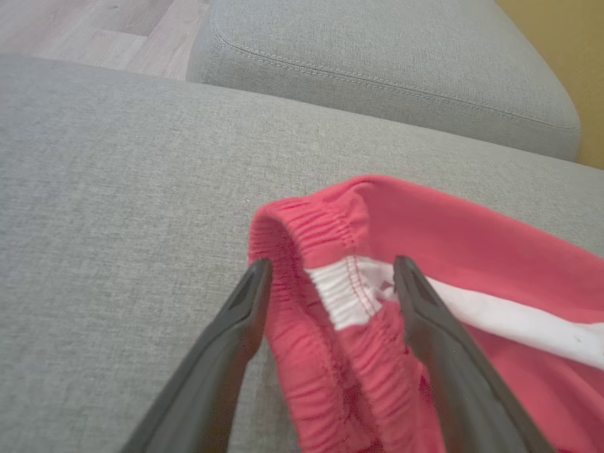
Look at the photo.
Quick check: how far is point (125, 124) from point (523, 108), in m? Looks like 0.444 metres.
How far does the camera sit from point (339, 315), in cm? I'd estimate 8.5 centimetres.
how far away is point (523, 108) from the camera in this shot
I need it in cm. 37.7 centimetres or so.
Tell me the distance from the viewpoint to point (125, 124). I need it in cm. About 18.4 centimetres from the camera.
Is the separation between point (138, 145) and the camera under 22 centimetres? Yep.
